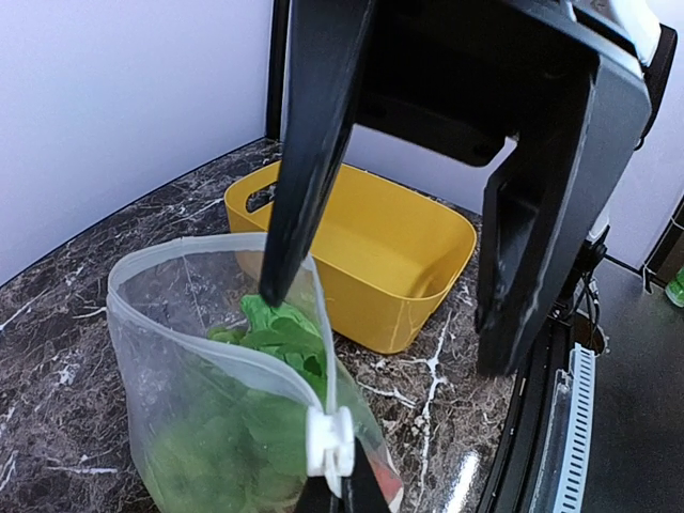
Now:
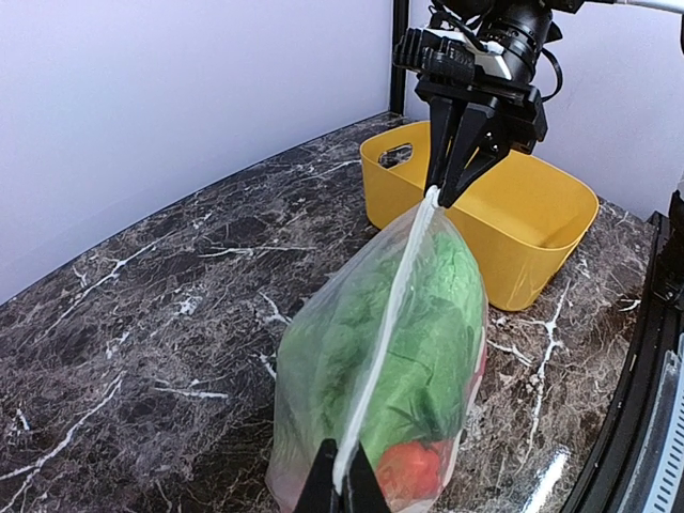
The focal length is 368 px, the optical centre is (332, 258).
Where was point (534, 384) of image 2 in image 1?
[420, 425]
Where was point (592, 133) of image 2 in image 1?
hidden
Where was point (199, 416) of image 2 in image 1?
[94, 493]
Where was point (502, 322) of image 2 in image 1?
[382, 365]
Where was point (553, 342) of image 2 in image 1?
[436, 379]
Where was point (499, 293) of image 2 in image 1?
[376, 337]
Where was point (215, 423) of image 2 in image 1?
[110, 500]
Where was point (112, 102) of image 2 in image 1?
out of view
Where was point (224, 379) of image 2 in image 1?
[111, 453]
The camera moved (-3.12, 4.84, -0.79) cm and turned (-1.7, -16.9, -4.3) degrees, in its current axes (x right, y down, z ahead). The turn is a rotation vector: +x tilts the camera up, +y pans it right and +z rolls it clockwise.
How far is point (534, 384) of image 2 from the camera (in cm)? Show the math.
Match in image 1: (420, 425)
Lens distortion: too large to triangulate
Estimated depth ≈ 33.4 cm
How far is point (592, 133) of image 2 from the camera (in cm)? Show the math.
Match in image 1: hidden, so can't triangulate
Estimated depth ≈ 61.8 cm
